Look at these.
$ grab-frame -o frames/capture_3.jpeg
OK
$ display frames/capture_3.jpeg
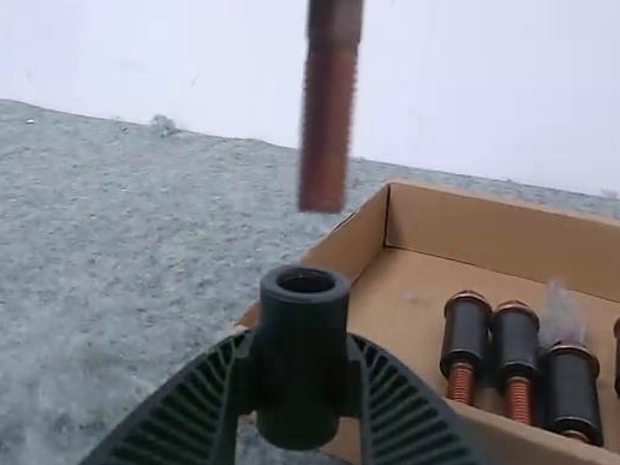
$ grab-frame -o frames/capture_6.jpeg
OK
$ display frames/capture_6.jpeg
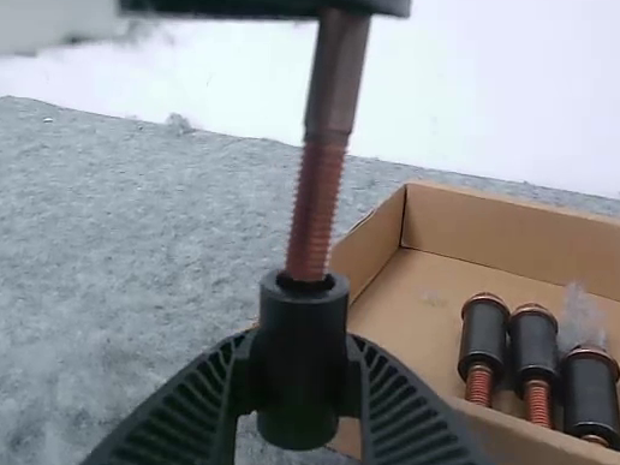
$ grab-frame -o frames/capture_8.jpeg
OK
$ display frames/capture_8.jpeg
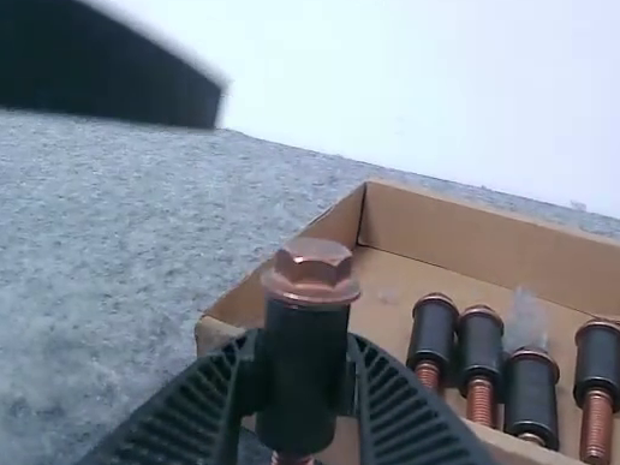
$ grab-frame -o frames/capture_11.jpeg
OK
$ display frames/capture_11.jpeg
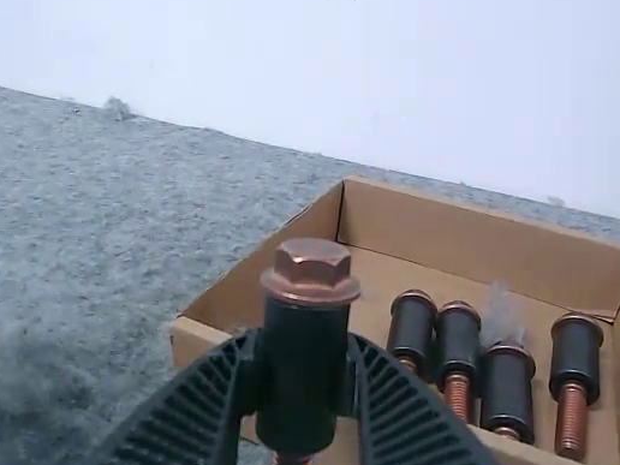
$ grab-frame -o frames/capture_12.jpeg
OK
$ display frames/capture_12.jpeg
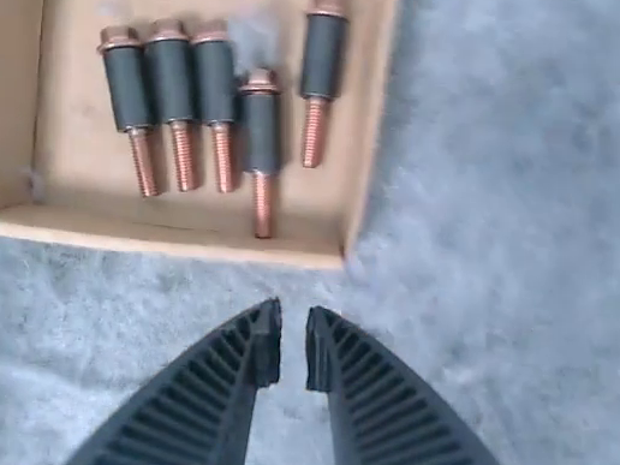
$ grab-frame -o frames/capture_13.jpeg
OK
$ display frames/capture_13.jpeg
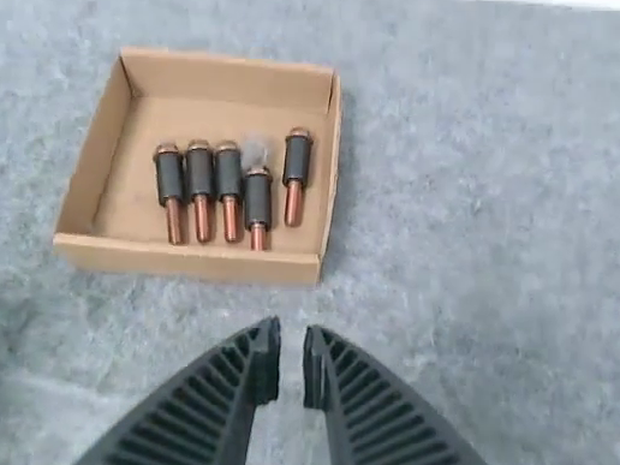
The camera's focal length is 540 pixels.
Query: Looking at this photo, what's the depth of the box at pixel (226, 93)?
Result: The box at pixel (226, 93) sits about 16.1 inches away.
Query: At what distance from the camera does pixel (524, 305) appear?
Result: Depth: 13.4 inches.
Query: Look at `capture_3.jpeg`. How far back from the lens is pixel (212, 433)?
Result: Looks like 3.5 inches.
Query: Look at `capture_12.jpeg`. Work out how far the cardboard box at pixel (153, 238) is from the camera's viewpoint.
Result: 9.4 inches.
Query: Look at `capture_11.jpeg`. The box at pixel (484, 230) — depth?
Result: Depth: 10.7 inches.
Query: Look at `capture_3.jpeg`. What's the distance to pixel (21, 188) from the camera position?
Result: That's 16.1 inches.
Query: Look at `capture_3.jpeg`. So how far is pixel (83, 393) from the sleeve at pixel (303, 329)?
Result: The distance is about 5.7 inches.
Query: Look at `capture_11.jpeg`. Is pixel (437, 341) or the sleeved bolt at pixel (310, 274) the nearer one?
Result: Pretty sure it's the sleeved bolt at pixel (310, 274).
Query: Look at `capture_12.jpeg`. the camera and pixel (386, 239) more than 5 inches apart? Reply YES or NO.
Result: YES.
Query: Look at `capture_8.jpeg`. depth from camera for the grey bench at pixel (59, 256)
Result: Estimated at 11.4 inches.
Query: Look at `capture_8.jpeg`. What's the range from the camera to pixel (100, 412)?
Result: About 7.6 inches from the camera.
